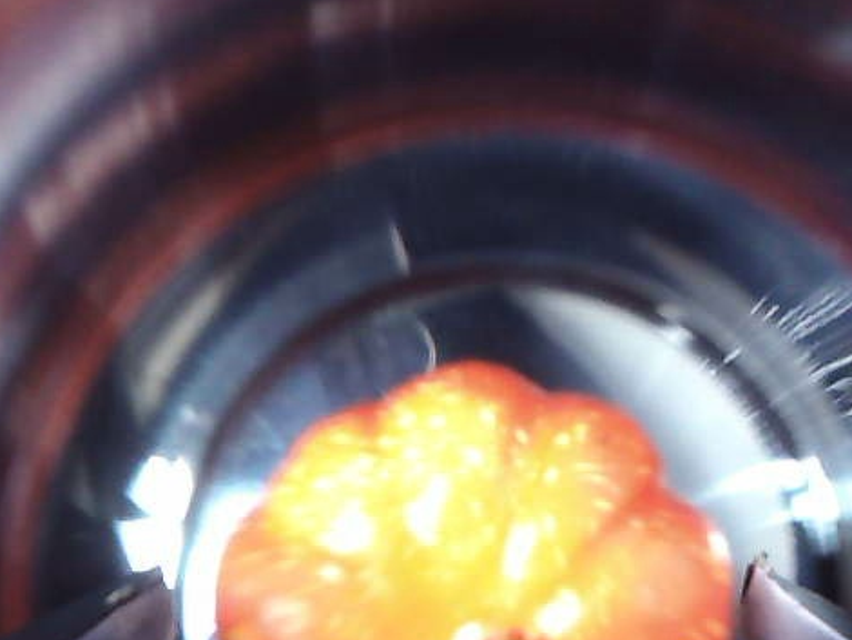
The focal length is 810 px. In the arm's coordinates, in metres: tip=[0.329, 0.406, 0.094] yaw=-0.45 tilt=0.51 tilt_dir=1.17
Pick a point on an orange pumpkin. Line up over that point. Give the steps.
Orange pumpkin: pixel (408, 537)
Where the gripper would land: (459, 585)
Error right in the picture ≈ -0.007 m
Error up in the picture ≈ 0.008 m
Picture right, in the arm's axes = (cos(yaw), sin(yaw)) = (cos(-0.45), sin(-0.45)) = (0.900, -0.435)
Picture up, in the arm's axes = (-sin(yaw), cos(yaw)) = (0.435, 0.900)
Move = error right · picture right + error up · picture up = -0.007 · (0.900, -0.435) + 0.008 · (0.435, 0.900) = (-0.003, 0.010) m
Target = tip + move = (0.329, 0.406) + (-0.003, 0.010) = (0.326, 0.416) m
Distance to move = √((-0.003)² + 0.010²) = 0.010 m
Lined up already (within 0.02 m)? 0.010 < 0.02, so yes
